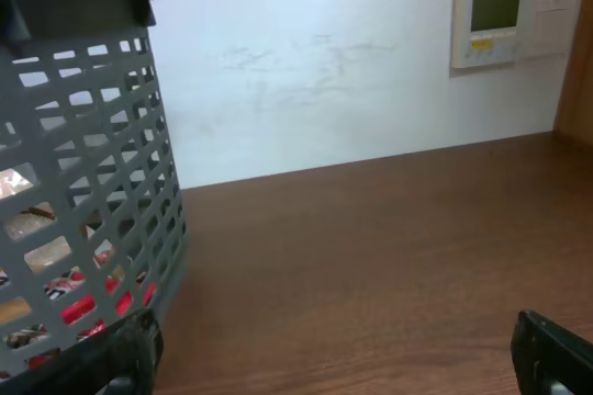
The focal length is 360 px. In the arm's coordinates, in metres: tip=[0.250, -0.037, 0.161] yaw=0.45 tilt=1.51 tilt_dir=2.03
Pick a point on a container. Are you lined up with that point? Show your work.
Container: pixel (89, 187)
Spot straight below the gripper: below the image
Error right in the image: about -0.162 m
Error up in the image: about 0.134 m
Image right, in the arm's axes = (cos(yaw), sin(yaw)) = (cos(0.45), sin(0.45)) = (0.900, 0.435)
Image up, in the arm's axes = (-sin(yaw), cos(yaw)) = (-0.435, 0.900)
Move = error right * image right + error up * image up = -0.162 * (0.900, 0.435) + 0.134 * (-0.435, 0.900) = (-0.204, 0.050) m
Target = tip + move = (0.250, -0.037) + (-0.204, 0.050) = (0.046, 0.013) m
Length of the move = sqrt((-0.204)^2 + 0.050^2) = 0.210 m
Lined up (within 0.02 m)? 0.210 >= 0.02, so no
